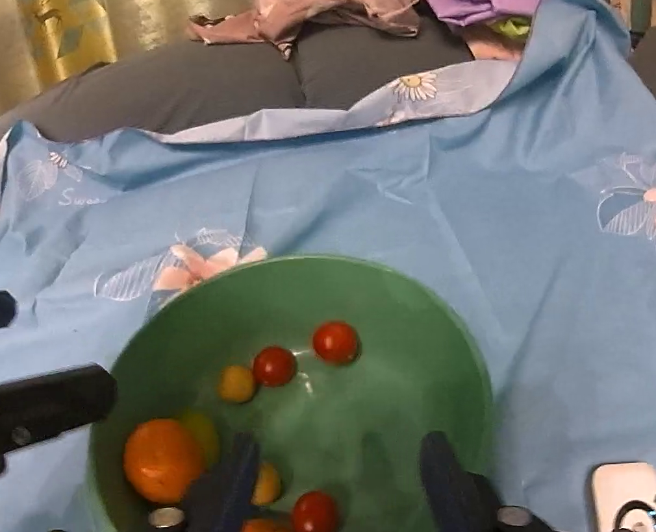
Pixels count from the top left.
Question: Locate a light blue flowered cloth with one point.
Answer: (x=541, y=256)

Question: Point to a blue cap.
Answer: I can't find the blue cap in this picture.

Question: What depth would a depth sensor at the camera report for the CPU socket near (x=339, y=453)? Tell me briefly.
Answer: I'd need a view that shows the CPU socket, and this one doesn't.

